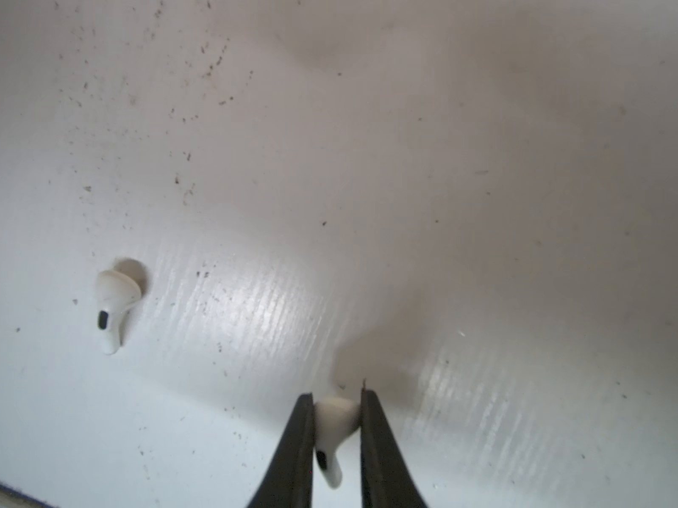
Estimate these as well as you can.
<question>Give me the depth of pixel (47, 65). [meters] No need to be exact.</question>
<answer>Pixel (47, 65) sits about 0.11 m away.</answer>
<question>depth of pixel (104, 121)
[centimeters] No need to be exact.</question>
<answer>It's 11 cm away.</answer>
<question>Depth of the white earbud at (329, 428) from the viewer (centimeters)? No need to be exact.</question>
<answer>Roughly 9 cm.</answer>
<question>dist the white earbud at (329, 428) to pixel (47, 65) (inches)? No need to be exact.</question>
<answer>Approximately 6 in.</answer>
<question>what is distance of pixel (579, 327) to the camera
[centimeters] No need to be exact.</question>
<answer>11 cm.</answer>
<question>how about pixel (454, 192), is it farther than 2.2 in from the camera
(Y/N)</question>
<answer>Y.</answer>
